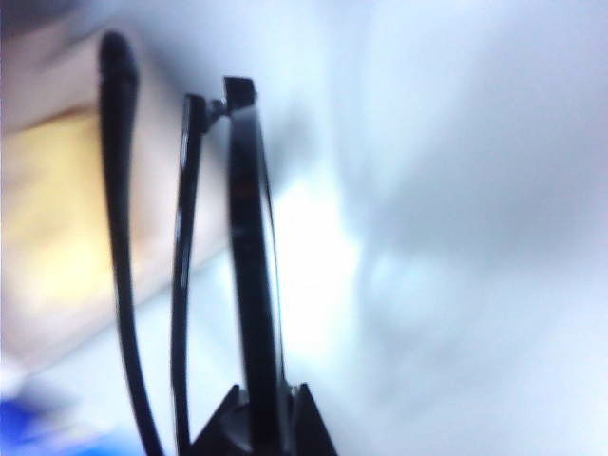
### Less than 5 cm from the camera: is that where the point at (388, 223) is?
No

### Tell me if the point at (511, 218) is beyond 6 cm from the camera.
Yes

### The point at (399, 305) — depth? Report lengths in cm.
About 13.1 cm

